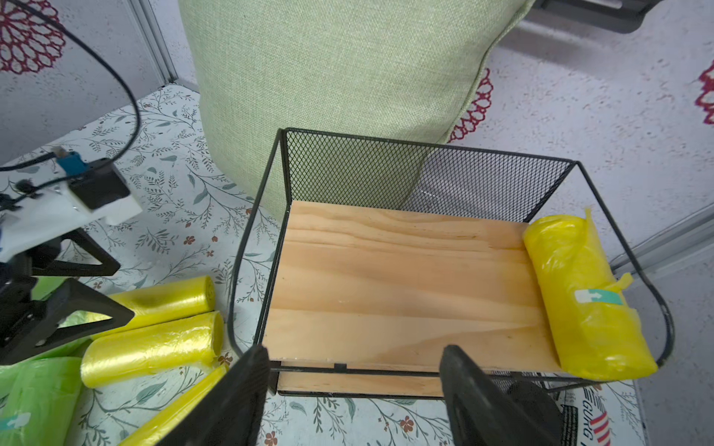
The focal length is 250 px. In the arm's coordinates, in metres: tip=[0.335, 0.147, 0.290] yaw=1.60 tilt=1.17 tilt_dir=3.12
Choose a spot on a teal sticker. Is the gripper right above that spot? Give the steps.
Teal sticker: at (599, 298)
Where the gripper would land: (331, 418)
Error right in the image ≈ 0.199 m
Error up in the image ≈ 0.060 m
Image right, in the arm's axes = (cos(yaw), sin(yaw)) = (cos(1.60), sin(1.60)) = (-0.029, 1.000)
Image up, in the arm's axes = (-sin(yaw), cos(yaw)) = (-1.000, -0.029)
Move = error right × image right + error up × image up = 0.199 × (-0.029, 1.000) + 0.060 × (-1.000, -0.029) = (-0.066, 0.197) m
New position = tip + move = (0.335, 0.147) + (-0.066, 0.197) = (0.269, 0.344) m
Distance to move = √((-0.066)² + 0.197²) = 0.208 m
Lined up (within 0.02 m)? 0.208 ≥ 0.02, so no
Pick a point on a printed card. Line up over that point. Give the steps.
Printed card: at (591, 419)
Where the gripper would land: (331, 418)
Error right in the image ≈ 0.318 m
Error up in the image ≈ 0.000 m
Image right, in the arm's axes = (cos(yaw), sin(yaw)) = (cos(1.60), sin(1.60)) = (-0.029, 1.000)
Image up, in the arm's axes = (-sin(yaw), cos(yaw)) = (-1.000, -0.029)
Move = error right × image right + error up × image up = 0.318 × (-0.029, 1.000) + 0.000 × (-1.000, -0.029) = (-0.009, 0.318) m
New position = tip + move = (0.335, 0.147) + (-0.009, 0.318) = (0.326, 0.465) m
Distance to move = √((-0.009)² + 0.318²) = 0.318 m
Lined up before moving (within 0.02 m)? 0.318 ≥ 0.02, so no
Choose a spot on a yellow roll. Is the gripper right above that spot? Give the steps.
Yellow roll: at (572, 255)
Where the gripper would land: (331, 418)
Error right in the image ≈ 0.202 m
Error up in the image ≈ 0.099 m
Image right, in the arm's axes = (cos(yaw), sin(yaw)) = (cos(1.60), sin(1.60)) = (-0.029, 1.000)
Image up, in the arm's axes = (-sin(yaw), cos(yaw)) = (-1.000, -0.029)
Move = error right × image right + error up × image up = 0.202 × (-0.029, 1.000) + 0.099 × (-1.000, -0.029) = (-0.105, 0.199) m
New position = tip + move = (0.335, 0.147) + (-0.105, 0.199) = (0.230, 0.346) m
Distance to move = √((-0.105)² + 0.199²) = 0.225 m
Lined up (within 0.02 m)? 0.225 ≥ 0.02, so no
